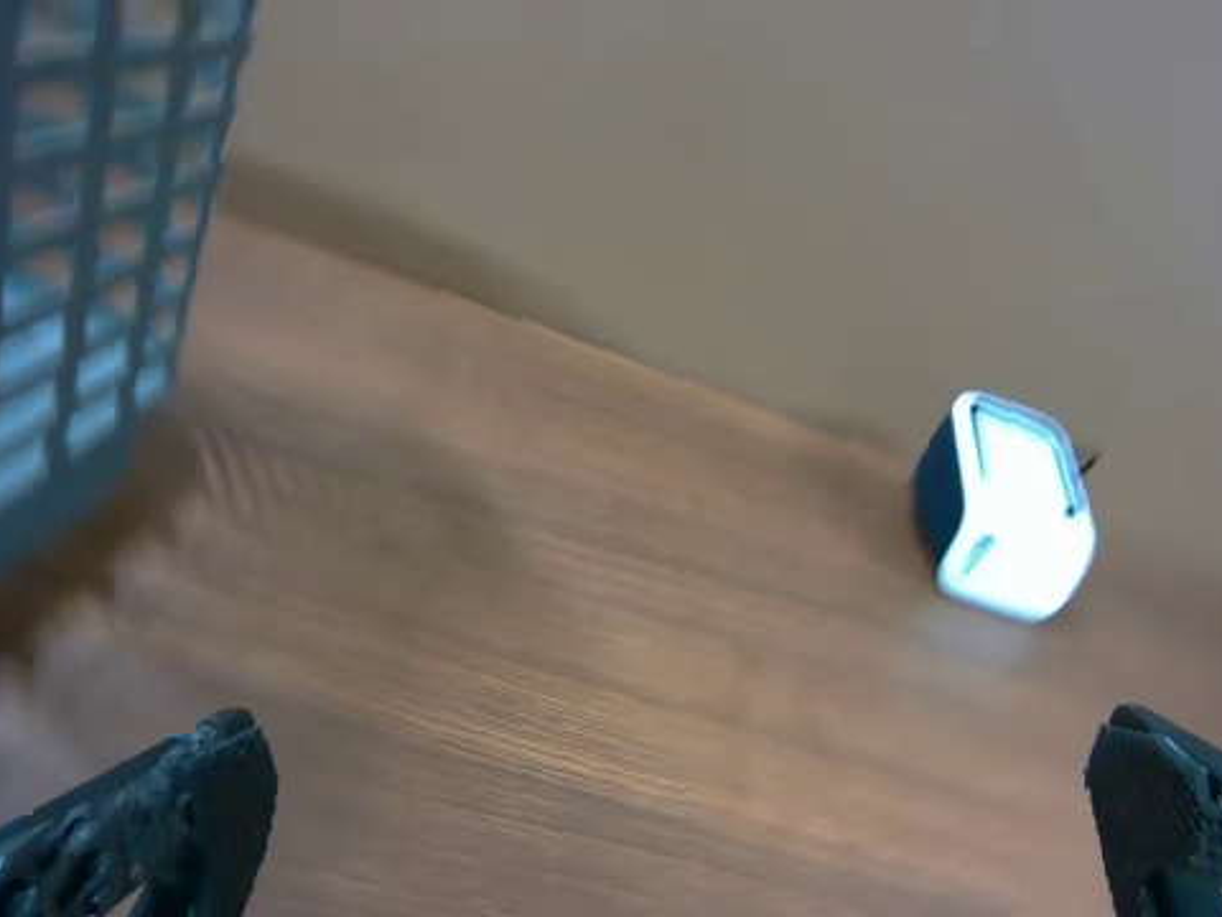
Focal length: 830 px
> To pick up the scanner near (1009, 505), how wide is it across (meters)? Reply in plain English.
The width of the scanner near (1009, 505) is 0.115 meters.
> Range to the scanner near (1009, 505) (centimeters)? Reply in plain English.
From where the picture was taken, the scanner near (1009, 505) is about 48.9 centimeters away.
